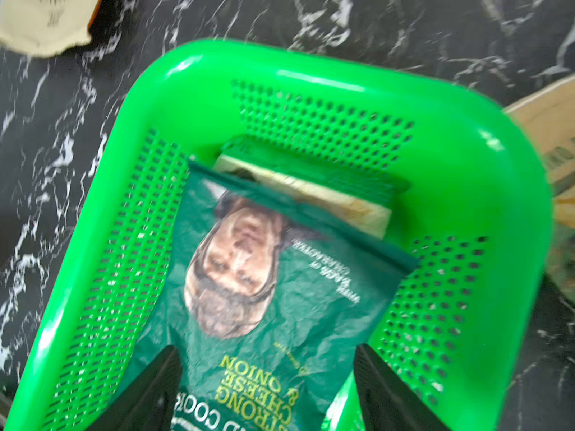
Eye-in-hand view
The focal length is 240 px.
the spot at <458, 275> further from lens than the spot at <256, 261> no
what is distance between the spot at <6, 316> and the spot at <506, 199>
Report lengths in mm. No need to be exact. Leave out the unit. 507
What distance is the spot at <220, 143> from the camera at, in mm? No need to be exact. Leave out the unit. 234
